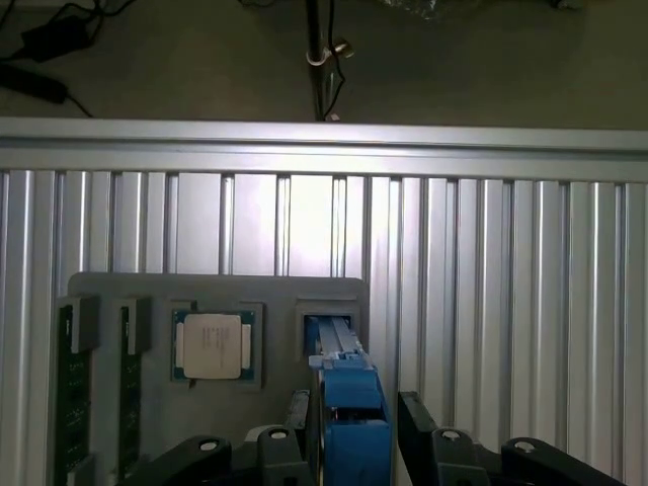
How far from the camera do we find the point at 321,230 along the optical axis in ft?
0.913

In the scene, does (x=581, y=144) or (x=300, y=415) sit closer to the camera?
(x=300, y=415)

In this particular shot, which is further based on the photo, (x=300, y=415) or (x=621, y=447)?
(x=621, y=447)

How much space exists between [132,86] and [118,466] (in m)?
1.118

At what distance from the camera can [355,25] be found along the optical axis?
1099 mm

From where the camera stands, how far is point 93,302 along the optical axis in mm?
258

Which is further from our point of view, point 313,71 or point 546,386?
point 313,71

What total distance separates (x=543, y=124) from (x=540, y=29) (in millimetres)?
274

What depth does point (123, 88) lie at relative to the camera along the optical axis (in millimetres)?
1103

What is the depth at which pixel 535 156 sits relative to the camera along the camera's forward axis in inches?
11.07

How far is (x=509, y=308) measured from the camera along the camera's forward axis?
10.94 inches

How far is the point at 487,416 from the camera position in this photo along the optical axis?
0.274m

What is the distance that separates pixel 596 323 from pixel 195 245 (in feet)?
0.939

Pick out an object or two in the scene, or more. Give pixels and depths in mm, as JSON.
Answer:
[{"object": "slatted aluminium table", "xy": [487, 253], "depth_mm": 278}]

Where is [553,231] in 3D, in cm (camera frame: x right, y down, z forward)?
(16.3, -1.2, 27.9)

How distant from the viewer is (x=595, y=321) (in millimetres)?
277

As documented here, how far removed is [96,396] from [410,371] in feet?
0.698

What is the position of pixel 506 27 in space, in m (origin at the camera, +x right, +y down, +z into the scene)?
(0.518, -0.621, 1.112)
